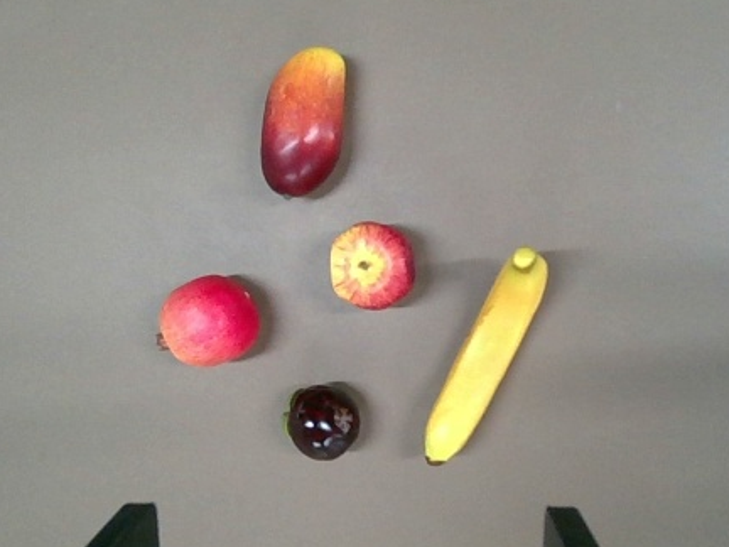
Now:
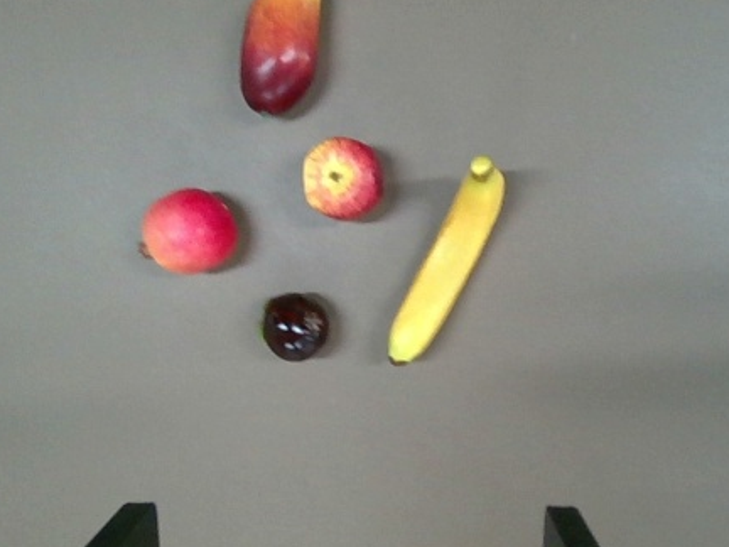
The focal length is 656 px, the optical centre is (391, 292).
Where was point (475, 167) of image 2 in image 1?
[517, 259]
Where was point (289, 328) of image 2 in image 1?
[316, 425]
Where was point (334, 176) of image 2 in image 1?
[364, 265]
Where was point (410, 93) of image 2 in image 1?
[443, 169]
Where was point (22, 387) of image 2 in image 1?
[36, 481]
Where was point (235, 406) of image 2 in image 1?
[259, 502]
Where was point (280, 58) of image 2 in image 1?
[304, 138]
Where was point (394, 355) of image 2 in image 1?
[430, 454]
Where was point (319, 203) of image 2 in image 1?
[348, 294]
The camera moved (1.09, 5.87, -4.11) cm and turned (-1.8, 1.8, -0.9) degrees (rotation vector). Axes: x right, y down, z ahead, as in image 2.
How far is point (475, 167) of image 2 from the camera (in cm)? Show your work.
In image 1: (517, 259)
Lens distortion: small
Corrected for the turn = (517, 259) rotated by (1.8, -1.8, 0.9) degrees = (497, 240)
Parallax in y = 240 - 167 = 73 px
Pixels from centre = 240 - 292 = -52 px
Depth = (focal length * move down - pixels from centre * move ahead) / parallax = (656 * 5.87 - (-52) * (-4.11)) / 73 = (3850.72 - 213.72) / 73 = 3637 / 73 = 49.8 cm
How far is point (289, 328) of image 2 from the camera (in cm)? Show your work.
In image 1: (316, 425)
Lens distortion: small
Corrected for the turn = (316, 425) rotated by (1.8, -1.8, 0.9) degrees = (294, 403)
Parallax in y = 403 - 328 = 75 px
Pixels from centre = 403 - 292 = 111 px
Depth = (focal length * move down - pixels from centre * move ahead) / parallax = (656 * 5.87 - 111 * (-4.11)) / 75 = (3850.72 - (-456.21)) / 75 = 4306.93 / 75 = 57.4 cm
